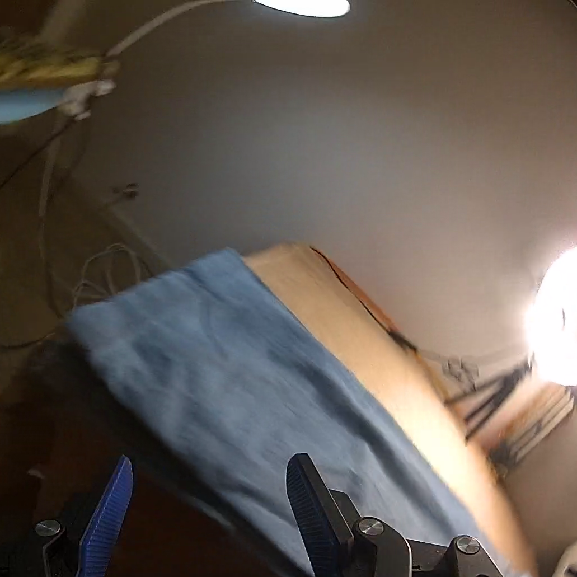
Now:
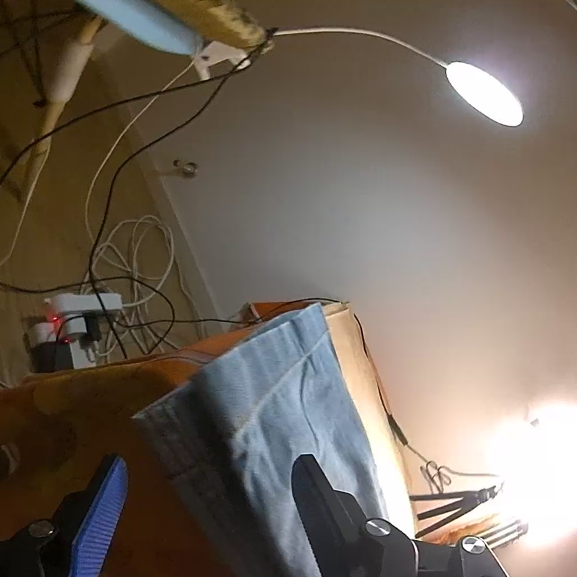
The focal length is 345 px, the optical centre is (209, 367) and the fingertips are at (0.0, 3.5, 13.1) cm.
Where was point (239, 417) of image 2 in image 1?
[99, 345]
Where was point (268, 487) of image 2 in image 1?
[144, 392]
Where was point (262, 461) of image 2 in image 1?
[134, 372]
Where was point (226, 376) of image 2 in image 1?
[86, 322]
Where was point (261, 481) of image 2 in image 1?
[133, 387]
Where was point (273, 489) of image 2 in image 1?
[153, 394]
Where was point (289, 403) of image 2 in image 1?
[177, 329]
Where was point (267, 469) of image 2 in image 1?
[141, 377]
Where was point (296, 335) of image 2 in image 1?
[192, 279]
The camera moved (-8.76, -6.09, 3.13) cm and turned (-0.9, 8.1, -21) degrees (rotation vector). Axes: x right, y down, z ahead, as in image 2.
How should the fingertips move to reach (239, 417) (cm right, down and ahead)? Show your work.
Match in image 1: (99, 345)
Lens distortion: small
Corrected for the turn = (99, 345) rotated by (0.9, -8.1, 21) degrees = (61, 289)
Shift in x = 61 - 239 = -178 px
Pixels from centre = 61 - 209 = -148 px
Depth = (focal length * move right - pixels from centre * move ahead) / shift = (345 * (-8.76) - (-148) * 3.13) / (-178) = (-3022.2 - (-463.24)) / (-178) = -2558.96 / (-178) = 14.4 cm
Right of the camera = (x - centre x) * depth / focal length = (239 - 209) * 14.4 / 345 = 1.3 cm
Down from the camera = (y - centre y) * depth / focal length = (417 - 367) * 14.4 / 345 = 2.1 cm
From the fingertips = (right, down, depth) - fingertips = (1.3, 2.1, 14.4) - (0.0, 3.5, 13.1) = (1.3, -1.4, 1.3) cm
Would the fingertips close on that exact spot? no
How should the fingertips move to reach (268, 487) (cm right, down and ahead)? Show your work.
Match in image 1: (144, 392)
Lens distortion: small
Corrected for the turn = (144, 392) rotated by (0.9, -8.1, 21) degrees = (89, 353)
Shift in x = 89 - 268 = -179 px
Pixels from centre = 89 - 209 = -120 px
Depth = (focal length * move right - pixels from centre * move ahead) / shift = (345 * (-8.76) - (-120) * 3.13) / (-179) = (-3022.2 - (-375.6)) / (-179) = -2646.6 / (-179) = 14.8 cm
Right of the camera ~ 2.6 cm
Down from the camera ~ 5.4 cm
From the fingertips = (right, down, depth) - fingertips = (2.6, 5.4, 14.8) - (0.0, 3.5, 13.1) = (2.6, 1.9, 1.7) cm
Would the fingertips close on that exact spot? no
